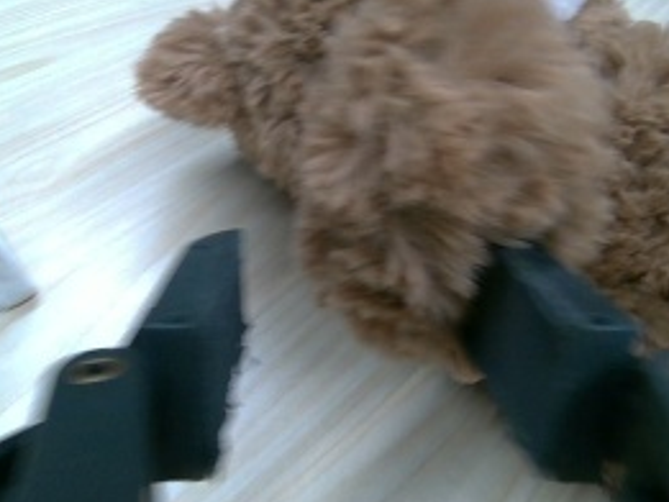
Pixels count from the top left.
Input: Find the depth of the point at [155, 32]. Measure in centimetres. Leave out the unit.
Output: 27.9
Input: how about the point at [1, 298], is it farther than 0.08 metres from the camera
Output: Yes.
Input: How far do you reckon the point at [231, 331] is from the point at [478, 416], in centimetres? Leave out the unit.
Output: 12.0
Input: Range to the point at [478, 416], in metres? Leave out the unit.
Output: 0.183
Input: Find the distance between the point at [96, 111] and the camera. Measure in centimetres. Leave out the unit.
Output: 24.0
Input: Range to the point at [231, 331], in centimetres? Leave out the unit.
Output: 9.0
